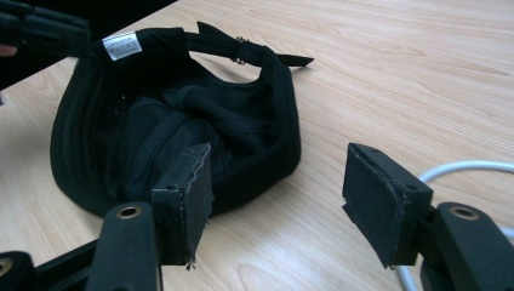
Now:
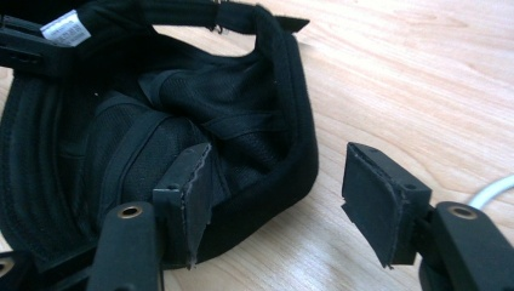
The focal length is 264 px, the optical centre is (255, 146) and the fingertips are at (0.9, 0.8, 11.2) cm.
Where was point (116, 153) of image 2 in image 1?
[145, 143]
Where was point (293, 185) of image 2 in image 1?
[277, 172]
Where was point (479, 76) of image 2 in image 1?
[429, 94]
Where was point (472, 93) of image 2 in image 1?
[422, 106]
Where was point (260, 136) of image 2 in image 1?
[259, 136]
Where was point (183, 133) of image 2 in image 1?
[199, 130]
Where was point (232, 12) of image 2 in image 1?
[248, 49]
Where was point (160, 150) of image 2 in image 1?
[181, 142]
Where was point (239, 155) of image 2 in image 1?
[241, 149]
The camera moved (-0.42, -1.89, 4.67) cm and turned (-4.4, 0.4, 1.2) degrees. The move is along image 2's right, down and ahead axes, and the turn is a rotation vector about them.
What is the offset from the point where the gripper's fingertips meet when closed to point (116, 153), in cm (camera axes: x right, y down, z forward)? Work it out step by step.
Match in image 1: (145, 143)
Lens distortion: small
Corrected for the turn = (145, 143) rotated by (4.4, -0.4, -1.2) degrees = (142, 125)
Shift in y = 125 - 153 = -28 px
Pixels from centre = 125 - 146 = -21 px
Depth = (focal length * move down - pixels from centre * move ahead) / shift = (264 * (-1.89) - (-21) * 4.67) / (-28) = (-498.96 - (-98.07)) / (-28) = -400.89 / (-28) = 14.3 cm
Right of the camera = (x - centre x) * depth / focal length = (116 - 255) * 14.3 / 264 = -7.5 cm
Down from the camera = (y - centre y) * depth / focal length = (153 - 146) * 14.3 / 264 = 0.4 cm
From the fingertips = (right, down, depth) - fingertips = (-7.5, 0.4, 14.3) - (0.9, 0.8, 11.2) = (-8.4, -0.4, 3.1) cm
Between the fingers? no
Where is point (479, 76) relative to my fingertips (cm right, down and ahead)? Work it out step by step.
Match in image 1: (429, 94)
Lens distortion: small
Corrected for the turn = (429, 94) rotated by (4.4, -0.4, -1.2) degrees = (428, 69)
Shift in x = 428 - 479 = -51 px
Pixels from centre = 428 - 255 = 173 px
Depth = (focal length * move right - pixels from centre * move ahead) / shift = (264 * (-0.42) - 173 * 4.67) / (-51) = (-110.88 - 807.91) / (-51) = -918.79 / (-51) = 18.0 cm
Right of the camera = (x - centre x) * depth / focal length = (479 - 255) * 18.0 / 264 = 15.3 cm
Down from the camera = (y - centre y) * depth / focal length = (76 - 146) * 18.0 / 264 = -4.8 cm
From the fingertips = (right, down, depth) - fingertips = (15.3, -4.8, 18.0) - (0.9, 0.8, 11.2) = (14.4, -5.6, 6.8) cm
Between the fingers? no
